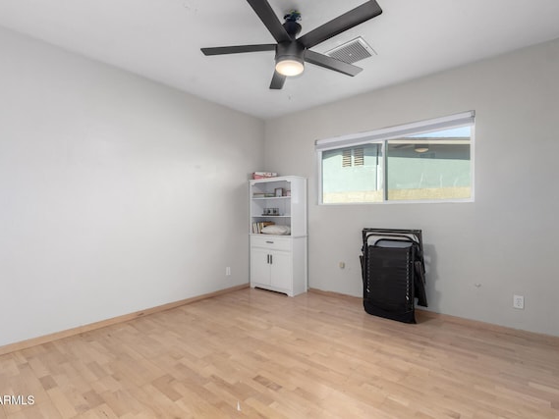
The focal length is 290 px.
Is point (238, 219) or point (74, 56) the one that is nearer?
point (74, 56)

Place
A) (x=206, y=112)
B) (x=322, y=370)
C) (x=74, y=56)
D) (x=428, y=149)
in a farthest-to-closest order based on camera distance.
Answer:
(x=206, y=112), (x=428, y=149), (x=74, y=56), (x=322, y=370)

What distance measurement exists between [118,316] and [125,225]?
0.95m

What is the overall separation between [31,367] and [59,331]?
506 mm

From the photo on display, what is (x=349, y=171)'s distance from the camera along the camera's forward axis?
3.89 m

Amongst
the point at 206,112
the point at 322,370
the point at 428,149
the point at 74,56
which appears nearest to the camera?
the point at 322,370

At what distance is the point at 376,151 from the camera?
11.9 ft

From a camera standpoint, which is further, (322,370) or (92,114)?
(92,114)

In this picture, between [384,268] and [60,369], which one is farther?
[384,268]

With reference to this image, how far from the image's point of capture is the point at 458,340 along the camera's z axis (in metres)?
2.54

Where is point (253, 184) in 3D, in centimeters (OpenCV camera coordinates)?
(-40, -39, 446)

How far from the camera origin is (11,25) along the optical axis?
91.5 inches

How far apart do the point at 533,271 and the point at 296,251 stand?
2479 millimetres

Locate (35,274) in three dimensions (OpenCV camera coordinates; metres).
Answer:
(-2.11, 0.56, 2.47)

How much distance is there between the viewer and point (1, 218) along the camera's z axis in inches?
90.8

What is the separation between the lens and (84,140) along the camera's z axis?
2.76m

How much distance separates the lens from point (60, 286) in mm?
2600

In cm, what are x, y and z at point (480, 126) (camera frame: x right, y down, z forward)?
(199, -83, 283)

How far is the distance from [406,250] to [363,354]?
1.15 m

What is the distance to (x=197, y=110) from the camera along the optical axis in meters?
3.77

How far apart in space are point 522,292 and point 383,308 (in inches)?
48.3

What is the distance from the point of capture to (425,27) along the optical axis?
231 cm

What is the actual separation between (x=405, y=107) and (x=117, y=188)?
3.31m
